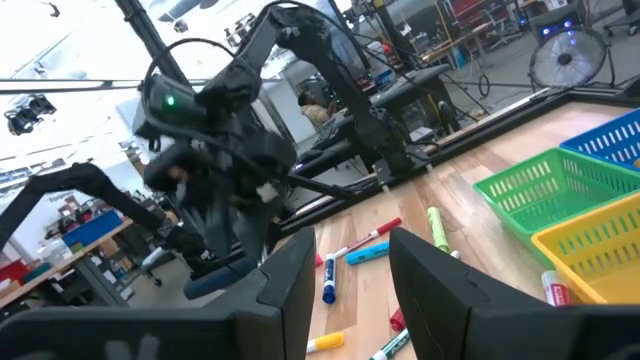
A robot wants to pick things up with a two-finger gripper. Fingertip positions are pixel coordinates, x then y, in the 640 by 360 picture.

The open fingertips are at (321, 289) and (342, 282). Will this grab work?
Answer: Yes

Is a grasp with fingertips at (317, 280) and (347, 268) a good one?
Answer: Yes

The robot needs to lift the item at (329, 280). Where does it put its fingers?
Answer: [[320, 283], [344, 273]]

